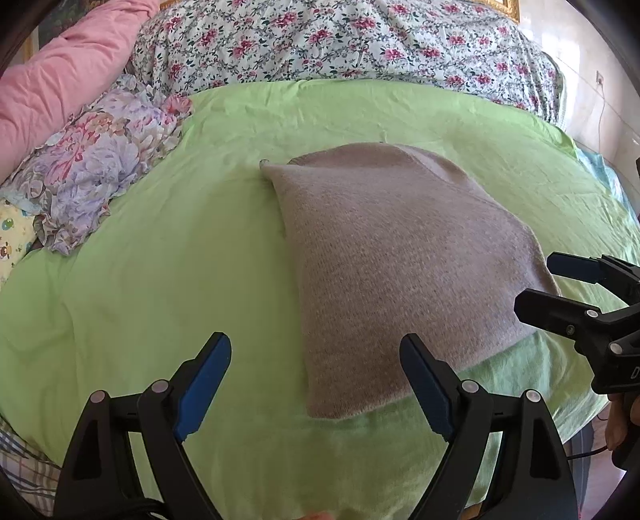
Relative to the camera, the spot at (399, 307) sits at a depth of 135 mm.
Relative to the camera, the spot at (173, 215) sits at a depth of 286 mm.
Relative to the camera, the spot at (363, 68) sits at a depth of 418 mm.
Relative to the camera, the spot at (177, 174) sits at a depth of 357 mm.
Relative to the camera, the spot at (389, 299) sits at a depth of 138 mm.
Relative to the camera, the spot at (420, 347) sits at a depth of 100 mm.
